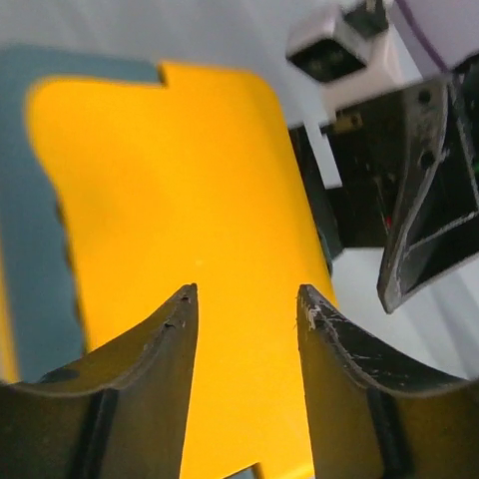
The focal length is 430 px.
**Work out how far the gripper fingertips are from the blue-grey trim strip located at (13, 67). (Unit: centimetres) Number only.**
14.3

